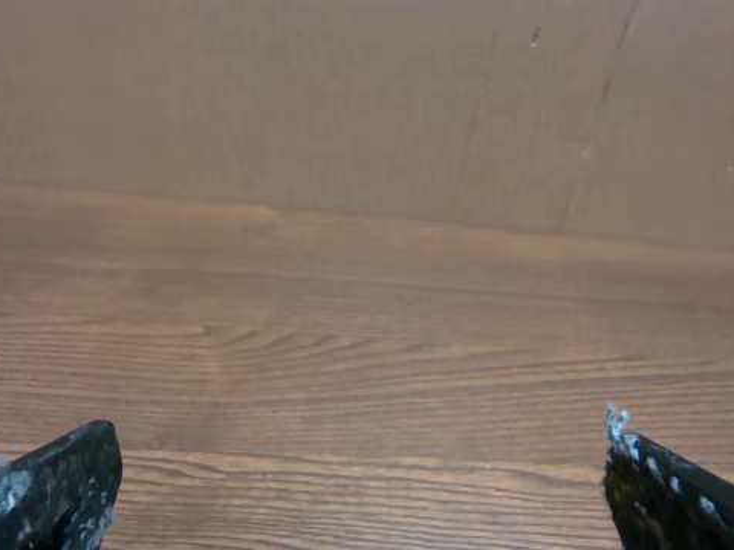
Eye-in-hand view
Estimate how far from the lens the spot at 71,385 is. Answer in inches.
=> about 12.8 inches
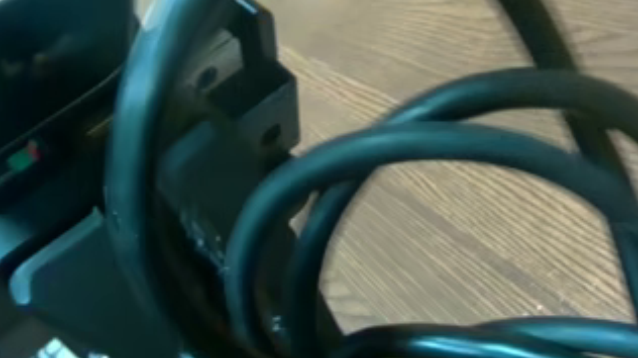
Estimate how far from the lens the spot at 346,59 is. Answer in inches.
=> about 29.4 inches
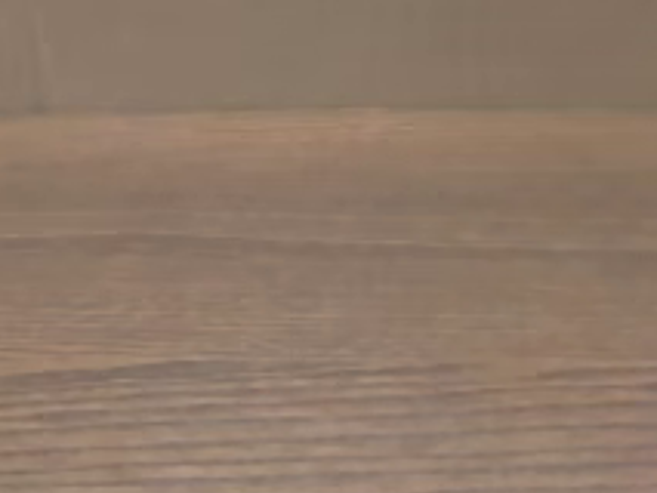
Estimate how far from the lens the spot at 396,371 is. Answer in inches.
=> about 16.1 inches
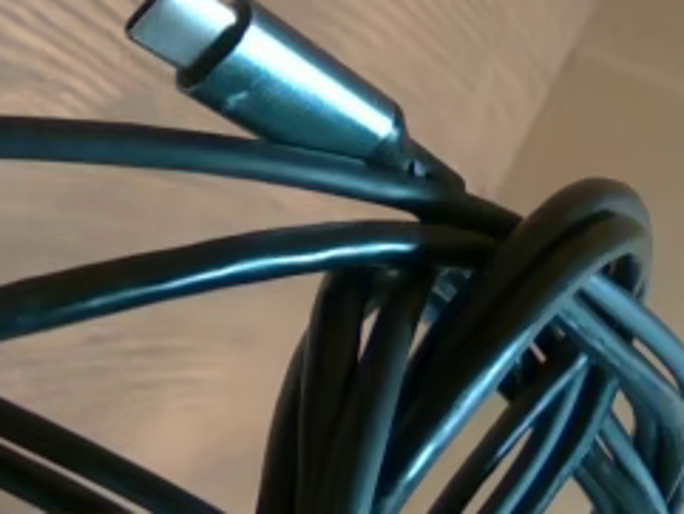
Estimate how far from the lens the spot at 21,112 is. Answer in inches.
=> about 14.6 inches
